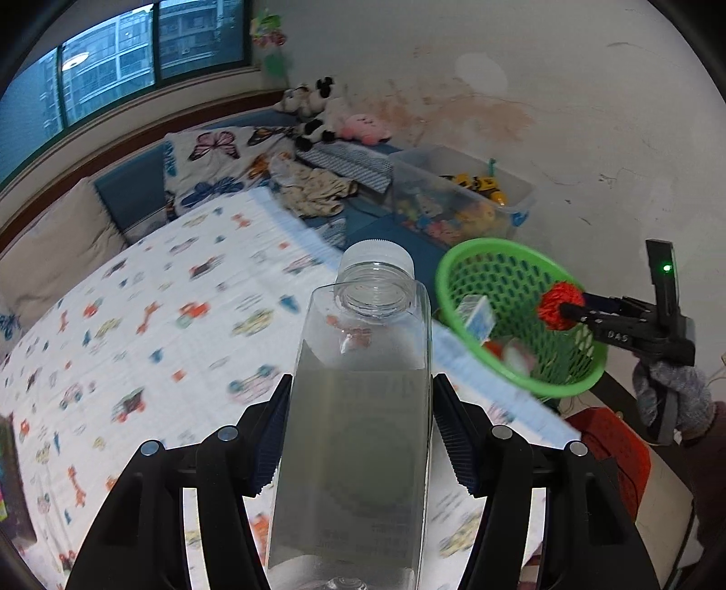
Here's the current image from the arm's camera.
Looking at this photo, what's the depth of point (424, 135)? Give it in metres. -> Approx. 0.954 metres.
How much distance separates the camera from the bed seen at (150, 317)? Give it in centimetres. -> Approx. 28.1 centimetres.
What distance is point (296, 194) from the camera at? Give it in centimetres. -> Approx. 98.3 centimetres.
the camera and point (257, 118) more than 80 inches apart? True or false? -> False.
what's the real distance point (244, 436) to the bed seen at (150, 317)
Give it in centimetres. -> Approx. 31.2 centimetres.
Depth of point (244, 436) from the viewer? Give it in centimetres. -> Approx. 7.4 centimetres.
